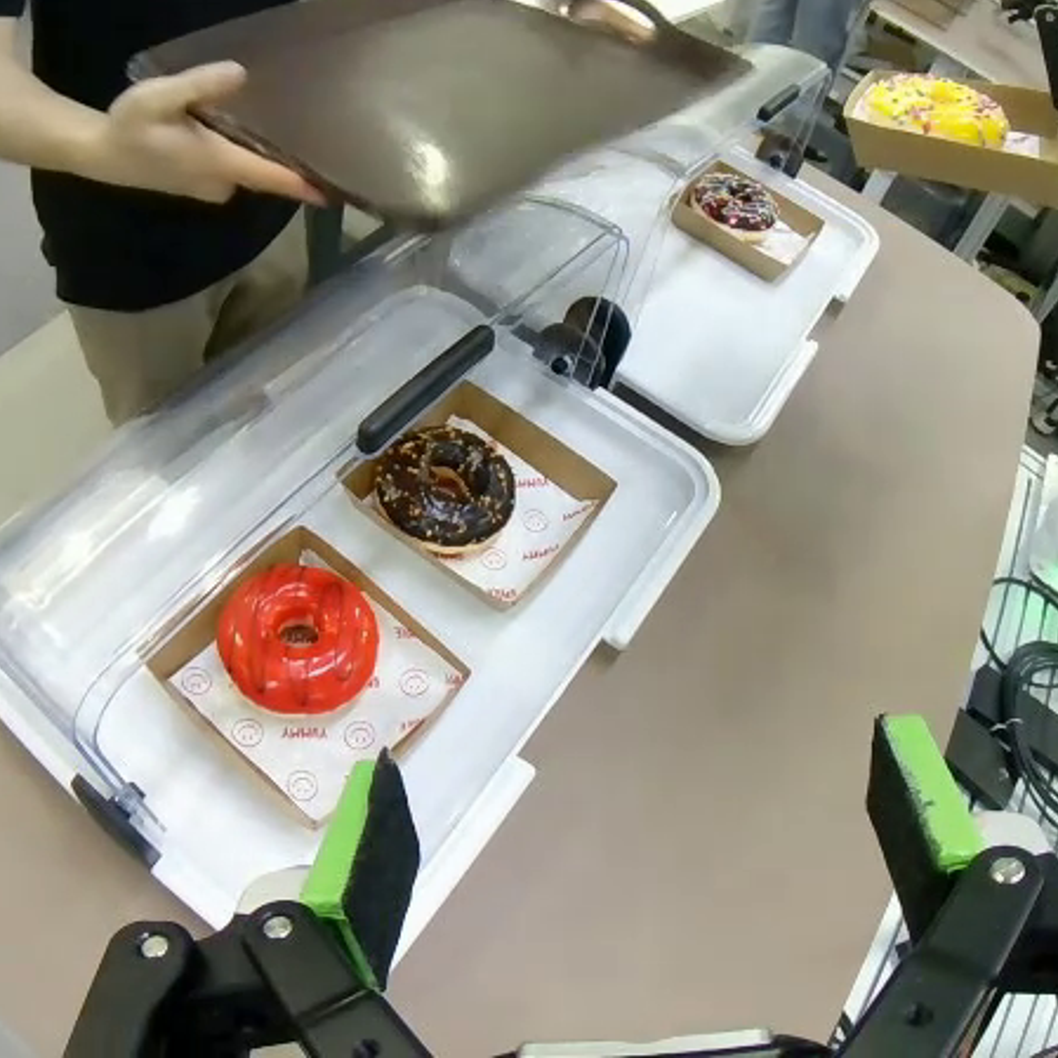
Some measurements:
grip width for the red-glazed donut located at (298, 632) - 0.095 metres
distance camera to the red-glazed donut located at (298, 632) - 0.500 metres
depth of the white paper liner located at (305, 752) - 0.458 metres
